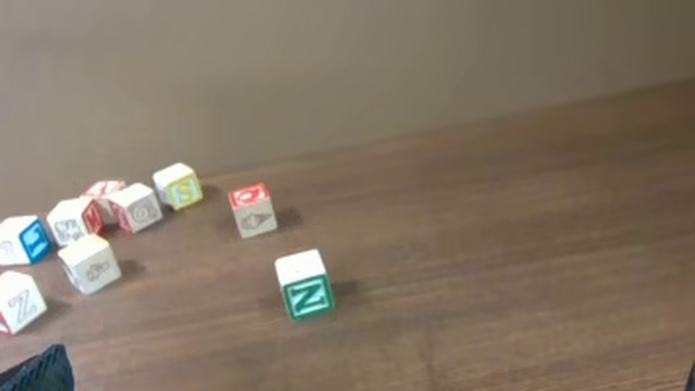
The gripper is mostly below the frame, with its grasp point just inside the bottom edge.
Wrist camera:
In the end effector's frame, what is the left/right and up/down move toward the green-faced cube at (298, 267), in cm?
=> It's 5.2 cm to the left and 16.3 cm down in the gripper's frame.
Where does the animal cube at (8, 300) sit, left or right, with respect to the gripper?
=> From what I can see, left.
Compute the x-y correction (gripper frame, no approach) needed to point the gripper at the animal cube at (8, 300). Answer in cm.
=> To center the animal cube at (8, 300) on the tool axis, the gripper moves 25.7 cm to the left and 20.0 cm down.
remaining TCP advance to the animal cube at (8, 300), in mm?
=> The animal cube at (8, 300): 280 mm.
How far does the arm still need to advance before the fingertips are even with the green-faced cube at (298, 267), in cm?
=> Around 27.0 cm to go.
